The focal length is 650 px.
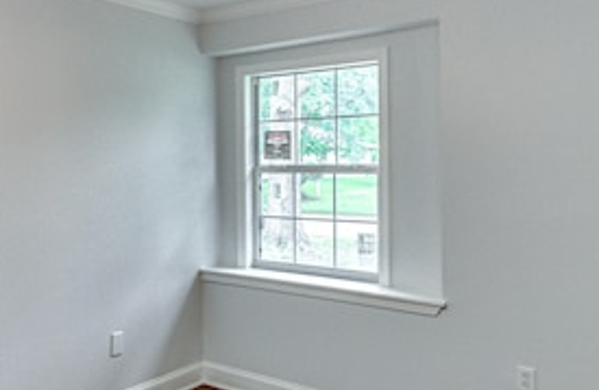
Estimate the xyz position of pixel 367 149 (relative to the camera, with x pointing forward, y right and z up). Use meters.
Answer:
(3.88, 0.35, 0.27)

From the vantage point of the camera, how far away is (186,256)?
4062 millimetres

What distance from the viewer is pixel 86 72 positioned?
3.28 meters

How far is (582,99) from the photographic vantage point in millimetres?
3141

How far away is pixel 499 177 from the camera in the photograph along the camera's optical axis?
3337 mm

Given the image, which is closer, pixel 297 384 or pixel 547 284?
pixel 547 284

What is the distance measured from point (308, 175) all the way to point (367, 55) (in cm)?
80

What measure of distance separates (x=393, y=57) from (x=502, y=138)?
758 millimetres

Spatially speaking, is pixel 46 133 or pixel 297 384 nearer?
pixel 46 133

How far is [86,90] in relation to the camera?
328 centimetres

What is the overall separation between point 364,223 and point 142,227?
4.24 feet

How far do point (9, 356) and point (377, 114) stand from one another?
2.36 metres

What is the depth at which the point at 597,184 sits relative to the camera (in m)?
3.13

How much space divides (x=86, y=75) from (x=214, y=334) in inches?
74.4

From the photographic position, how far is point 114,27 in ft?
11.4

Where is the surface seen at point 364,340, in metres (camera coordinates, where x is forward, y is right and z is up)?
(3.71, 0.32, -0.79)

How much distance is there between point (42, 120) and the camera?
120 inches

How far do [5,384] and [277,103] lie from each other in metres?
2.35

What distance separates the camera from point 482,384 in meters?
3.41

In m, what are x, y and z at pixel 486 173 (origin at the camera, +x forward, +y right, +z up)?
(3.37, 0.86, 0.11)

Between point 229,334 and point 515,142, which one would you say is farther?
point 229,334
